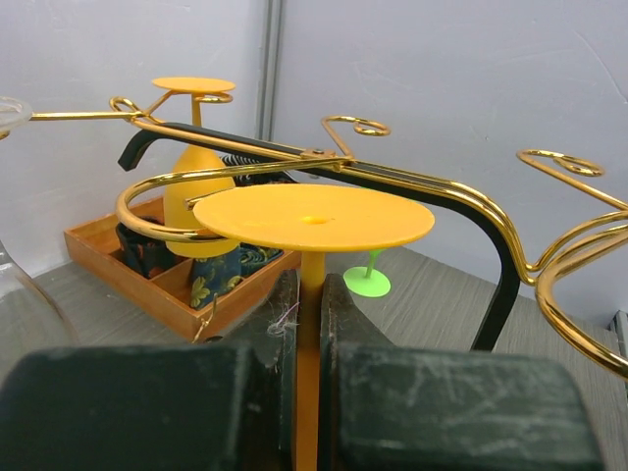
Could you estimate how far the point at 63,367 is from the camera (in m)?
0.03

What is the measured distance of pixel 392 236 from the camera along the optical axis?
3.97 inches

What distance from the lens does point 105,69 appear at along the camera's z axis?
0.51m

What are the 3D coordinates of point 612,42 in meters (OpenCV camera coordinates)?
(0.397, -0.258, 0.505)

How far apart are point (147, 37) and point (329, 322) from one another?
0.59m

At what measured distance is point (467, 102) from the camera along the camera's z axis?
2.031 ft

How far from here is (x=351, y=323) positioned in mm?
95

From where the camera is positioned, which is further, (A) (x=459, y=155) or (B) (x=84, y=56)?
(A) (x=459, y=155)

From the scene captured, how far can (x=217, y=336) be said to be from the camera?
1.476 ft

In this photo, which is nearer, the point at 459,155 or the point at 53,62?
the point at 53,62

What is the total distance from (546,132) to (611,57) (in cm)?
11.7

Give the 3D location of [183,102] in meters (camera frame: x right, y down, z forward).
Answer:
(-0.217, -0.224, 0.638)

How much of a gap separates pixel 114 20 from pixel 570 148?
0.67m

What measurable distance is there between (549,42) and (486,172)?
20.2 cm

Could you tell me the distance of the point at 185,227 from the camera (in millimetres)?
385

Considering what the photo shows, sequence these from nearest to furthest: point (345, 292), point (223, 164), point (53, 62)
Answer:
point (345, 292) → point (223, 164) → point (53, 62)

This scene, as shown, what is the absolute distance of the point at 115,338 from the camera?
0.43m

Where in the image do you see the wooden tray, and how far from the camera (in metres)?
[128, 280], 0.469 metres

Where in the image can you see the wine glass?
[312, 214]
